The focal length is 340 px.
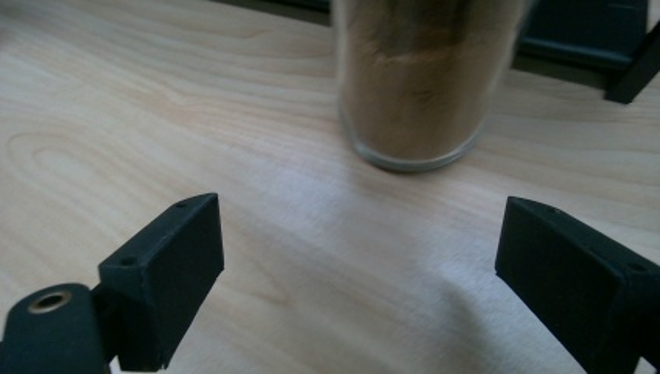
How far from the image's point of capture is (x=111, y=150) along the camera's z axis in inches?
5.67

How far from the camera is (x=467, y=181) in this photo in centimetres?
10.9

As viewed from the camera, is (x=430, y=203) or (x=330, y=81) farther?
(x=330, y=81)

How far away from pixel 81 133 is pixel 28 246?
5.5cm

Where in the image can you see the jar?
(424, 86)

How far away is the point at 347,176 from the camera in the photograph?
4.66 inches

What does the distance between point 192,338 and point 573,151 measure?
0.132 metres

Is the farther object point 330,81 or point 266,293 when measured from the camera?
point 330,81

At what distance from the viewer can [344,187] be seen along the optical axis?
0.117 meters

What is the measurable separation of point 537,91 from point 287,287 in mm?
112

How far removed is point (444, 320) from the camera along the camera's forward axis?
0.091 metres

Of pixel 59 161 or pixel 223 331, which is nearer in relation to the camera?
pixel 223 331

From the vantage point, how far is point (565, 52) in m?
0.125

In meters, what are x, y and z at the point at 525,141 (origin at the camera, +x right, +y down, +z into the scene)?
(0.066, -0.015, 0.113)

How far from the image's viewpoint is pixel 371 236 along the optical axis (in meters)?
0.106

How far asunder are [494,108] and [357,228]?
0.067 metres

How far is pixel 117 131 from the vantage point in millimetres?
150

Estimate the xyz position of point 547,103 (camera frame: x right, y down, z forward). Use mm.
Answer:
(77, -30, 119)
